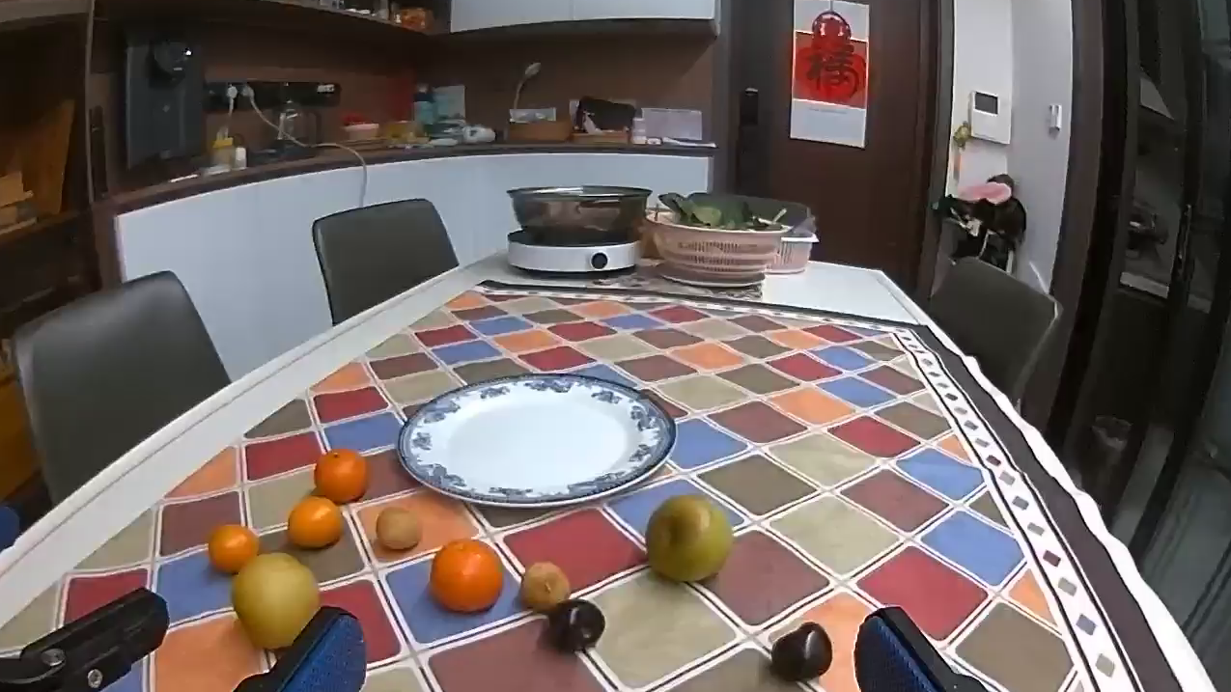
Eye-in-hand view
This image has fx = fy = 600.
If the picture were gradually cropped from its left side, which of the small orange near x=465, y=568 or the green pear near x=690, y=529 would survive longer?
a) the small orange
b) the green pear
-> b
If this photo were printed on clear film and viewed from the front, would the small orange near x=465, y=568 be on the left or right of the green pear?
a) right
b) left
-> b
